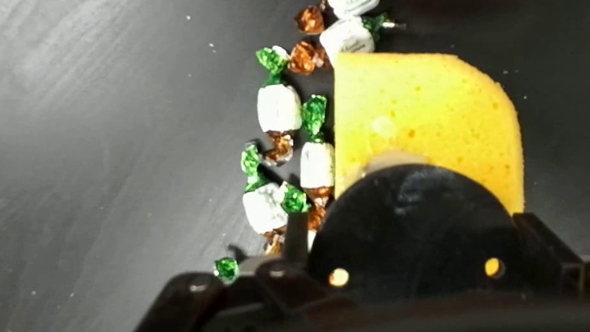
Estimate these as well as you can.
Prompt: closer one? the point at (371, 200) / the point at (496, 1)
Options: the point at (371, 200) | the point at (496, 1)
Response: the point at (371, 200)

Prompt: how much farther is the point at (220, 222) compared to the point at (539, 190)
Options: 34 millimetres | 61 millimetres | 188 millimetres | 107 millimetres
Response: 34 millimetres

Prompt: In this picture, how far from the camera is the point at (19, 77)?
Options: 185 millimetres | 89 millimetres | 266 millimetres | 129 millimetres
Response: 266 millimetres

Prompt: How far does the camera sit from the point at (572, 271)?
Options: 386 millimetres | 215 millimetres | 120 millimetres | 691 millimetres
Response: 120 millimetres

Prompt: Measure the point at (572, 271) to the point at (539, 190), straight line.
Options: 178 millimetres | 110 millimetres | 289 millimetres | 469 millimetres
Response: 110 millimetres

Prompt: is the point at (202, 212) further away than 360 millimetres from cam
Options: Yes | No
Response: No

